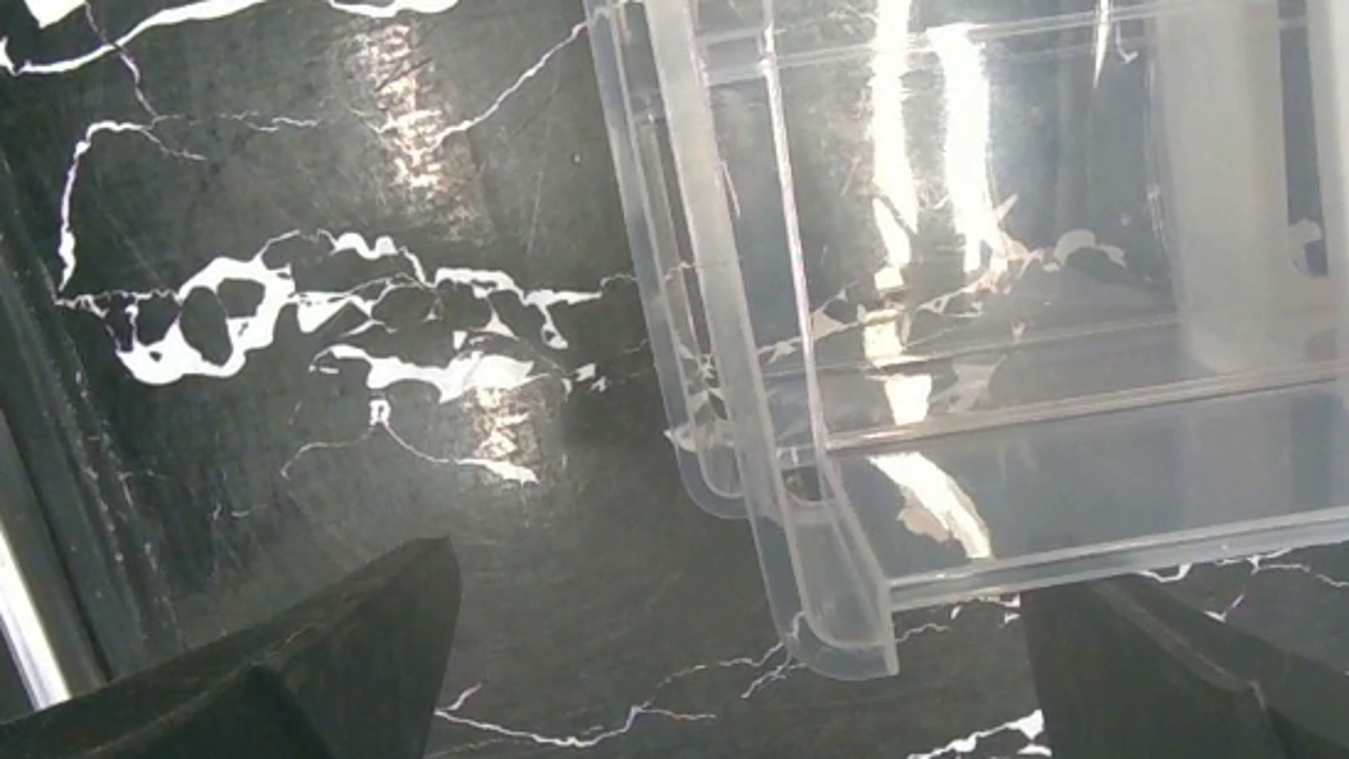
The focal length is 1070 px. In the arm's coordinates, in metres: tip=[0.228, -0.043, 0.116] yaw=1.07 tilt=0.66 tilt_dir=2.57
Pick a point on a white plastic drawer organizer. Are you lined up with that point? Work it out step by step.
White plastic drawer organizer: at (1195, 241)
Going straight down, the gripper lands at: (713, 411)
Gap right in the picture ≈ 0.112 m
Gap up in the picture ≈ 0.039 m
Picture right, in the arm's axes = (cos(yaw), sin(yaw)) = (cos(1.07), sin(1.07)) = (0.480, 0.877)
Picture up, in the arm's axes = (-sin(yaw), cos(yaw)) = (-0.877, 0.480)
Move = gap right · picture right + gap up · picture up = 0.112 · (0.480, 0.877) + 0.039 · (-0.877, 0.480) = (0.020, 0.117) m
Target = tip + move = (0.228, -0.043) + (0.020, 0.117) = (0.248, 0.074) m
Distance to move = √(0.020² + 0.117²) = 0.119 m
Lined up (within 0.02 m)? 0.119 ≥ 0.02, so no
